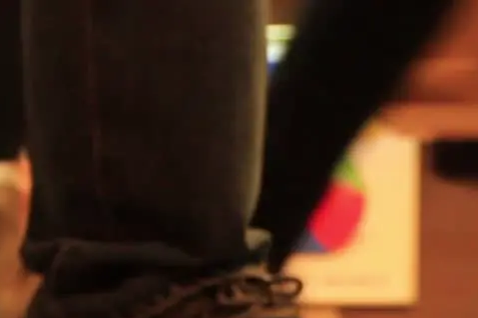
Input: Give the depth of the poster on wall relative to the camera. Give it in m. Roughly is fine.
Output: 4.1 m
